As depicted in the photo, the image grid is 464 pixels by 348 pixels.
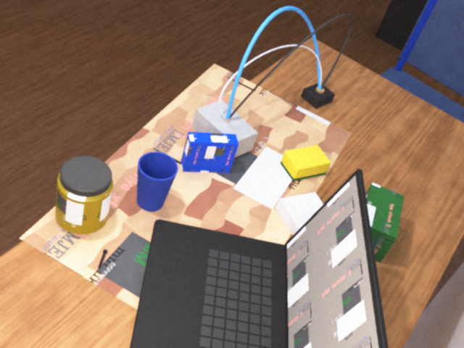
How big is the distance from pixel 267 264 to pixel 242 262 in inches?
1.78

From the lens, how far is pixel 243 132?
4.056 ft

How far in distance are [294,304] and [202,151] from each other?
34.5 cm

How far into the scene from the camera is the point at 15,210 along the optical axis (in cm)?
214.8

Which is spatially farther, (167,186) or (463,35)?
(463,35)

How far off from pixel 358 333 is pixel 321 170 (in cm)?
51.7

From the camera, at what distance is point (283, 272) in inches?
41.50

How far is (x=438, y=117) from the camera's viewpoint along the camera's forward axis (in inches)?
60.93

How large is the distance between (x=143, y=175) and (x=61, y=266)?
0.647 feet

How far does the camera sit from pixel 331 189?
49.45 inches

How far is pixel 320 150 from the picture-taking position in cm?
127.8

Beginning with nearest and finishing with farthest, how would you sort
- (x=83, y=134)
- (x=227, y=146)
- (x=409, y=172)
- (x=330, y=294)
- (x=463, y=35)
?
(x=330, y=294) → (x=227, y=146) → (x=409, y=172) → (x=463, y=35) → (x=83, y=134)

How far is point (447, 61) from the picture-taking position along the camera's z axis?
241.6cm

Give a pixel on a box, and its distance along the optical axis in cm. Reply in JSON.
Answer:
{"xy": [383, 217], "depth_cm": 112.2}

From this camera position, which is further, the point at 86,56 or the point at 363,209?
the point at 86,56

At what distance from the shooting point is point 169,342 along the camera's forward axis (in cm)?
90.8

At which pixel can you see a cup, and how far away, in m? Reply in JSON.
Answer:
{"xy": [154, 188], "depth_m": 1.042}

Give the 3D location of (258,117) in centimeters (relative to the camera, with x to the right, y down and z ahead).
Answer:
(5.9, -12.7, 136.9)

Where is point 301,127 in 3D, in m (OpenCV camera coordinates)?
(0.157, -0.105, 1.381)
